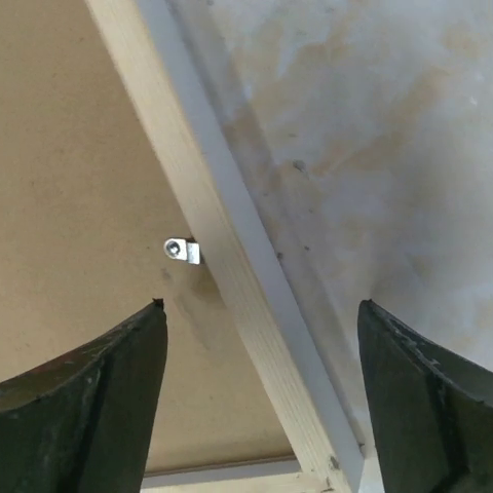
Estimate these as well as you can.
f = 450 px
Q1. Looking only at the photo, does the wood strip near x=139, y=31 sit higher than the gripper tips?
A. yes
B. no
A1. A

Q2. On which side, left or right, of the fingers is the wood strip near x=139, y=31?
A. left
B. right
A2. A

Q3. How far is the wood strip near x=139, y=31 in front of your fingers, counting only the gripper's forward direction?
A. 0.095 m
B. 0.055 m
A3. B

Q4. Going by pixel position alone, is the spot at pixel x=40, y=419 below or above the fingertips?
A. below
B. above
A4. A

